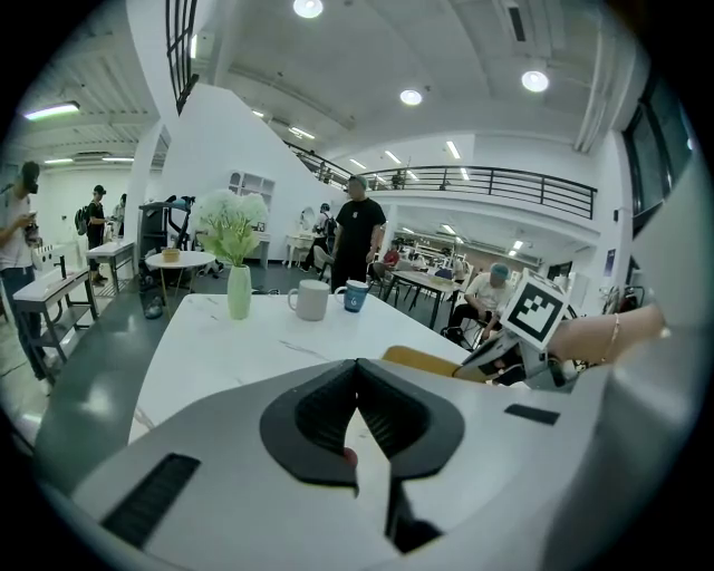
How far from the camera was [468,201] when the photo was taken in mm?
3360

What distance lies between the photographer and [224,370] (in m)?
0.209

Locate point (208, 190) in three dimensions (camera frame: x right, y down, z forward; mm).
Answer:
(-2652, -1634, 2250)

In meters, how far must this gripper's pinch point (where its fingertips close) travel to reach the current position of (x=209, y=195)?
0.369

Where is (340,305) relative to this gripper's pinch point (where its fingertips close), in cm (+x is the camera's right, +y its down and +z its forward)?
(-5.6, 3.4, 47.2)

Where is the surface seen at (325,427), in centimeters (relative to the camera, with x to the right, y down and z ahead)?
(-1.5, 7.7, 7.0)

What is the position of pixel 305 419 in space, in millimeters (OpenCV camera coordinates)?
(-21, 61, 59)

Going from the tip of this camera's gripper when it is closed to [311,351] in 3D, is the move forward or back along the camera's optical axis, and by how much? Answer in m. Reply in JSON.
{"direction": "forward", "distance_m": 0.209}

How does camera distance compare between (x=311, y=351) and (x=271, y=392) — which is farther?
(x=311, y=351)

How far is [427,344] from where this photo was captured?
439mm

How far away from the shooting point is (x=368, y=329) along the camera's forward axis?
460 mm

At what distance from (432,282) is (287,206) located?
11.356ft

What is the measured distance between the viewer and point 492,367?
0.172 meters

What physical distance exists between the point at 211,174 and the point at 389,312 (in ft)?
12.312

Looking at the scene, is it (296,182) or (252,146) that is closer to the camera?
(252,146)

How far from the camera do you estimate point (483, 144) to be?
2982 millimetres

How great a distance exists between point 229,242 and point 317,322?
28.4 centimetres

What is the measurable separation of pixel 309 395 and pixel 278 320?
1.242ft

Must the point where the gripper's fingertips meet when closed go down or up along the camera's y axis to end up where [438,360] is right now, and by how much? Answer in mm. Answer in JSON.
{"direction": "down", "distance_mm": 82}

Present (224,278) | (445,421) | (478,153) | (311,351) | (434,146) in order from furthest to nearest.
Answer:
(434,146)
(478,153)
(224,278)
(311,351)
(445,421)

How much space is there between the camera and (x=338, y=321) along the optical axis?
46.8 centimetres

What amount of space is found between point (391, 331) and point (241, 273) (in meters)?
0.417

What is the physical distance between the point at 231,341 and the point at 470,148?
575.1 centimetres

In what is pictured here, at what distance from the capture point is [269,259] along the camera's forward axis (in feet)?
11.793

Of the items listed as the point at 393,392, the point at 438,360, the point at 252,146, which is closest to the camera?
the point at 393,392

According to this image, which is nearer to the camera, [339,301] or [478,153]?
[339,301]

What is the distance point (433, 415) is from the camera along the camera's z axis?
0.050 meters
